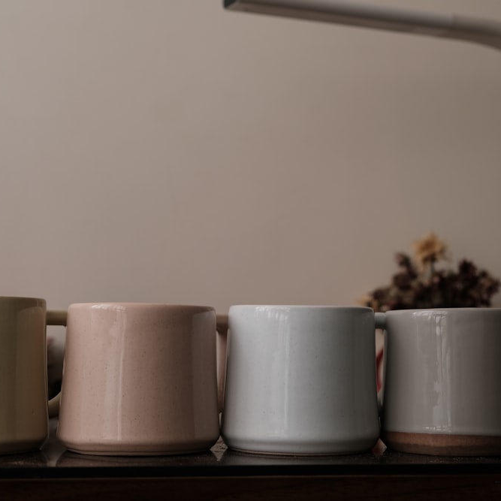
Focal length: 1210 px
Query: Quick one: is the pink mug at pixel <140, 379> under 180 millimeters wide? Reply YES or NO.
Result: YES
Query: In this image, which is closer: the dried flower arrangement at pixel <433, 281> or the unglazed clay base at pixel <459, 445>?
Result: unglazed clay base
